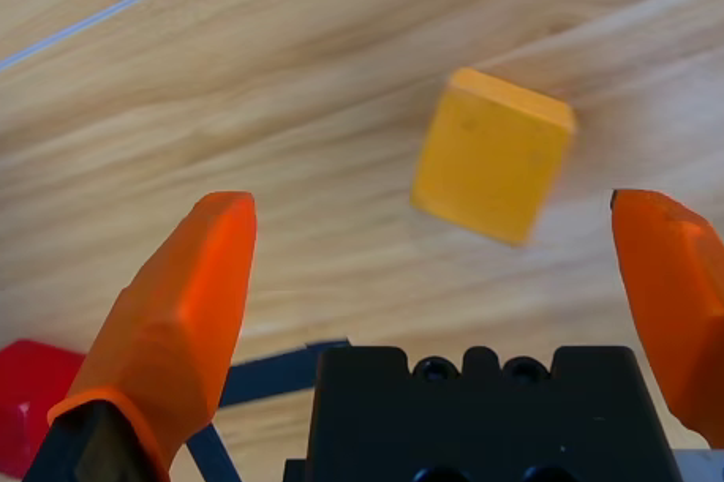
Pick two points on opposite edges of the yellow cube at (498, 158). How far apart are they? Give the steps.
Real size ≈ 3.8 cm
Edge pixels: (428, 131), (553, 180)
Size in pixels = √((553 − 428)² + (180 − 131)²) = 134 px
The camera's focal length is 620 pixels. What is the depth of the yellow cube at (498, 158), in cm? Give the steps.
Depth = focal length × real size ÷ size in pixels = 620 × 3.8 ÷ 134 = 17.6 cm
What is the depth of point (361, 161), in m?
0.230
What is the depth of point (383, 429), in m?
0.072
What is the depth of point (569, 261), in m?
0.223
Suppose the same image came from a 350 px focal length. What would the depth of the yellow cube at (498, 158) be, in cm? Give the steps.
Depth = focal length × real size ÷ size in pixels = 350 × 3.8 ÷ 134 = 9.9 cm
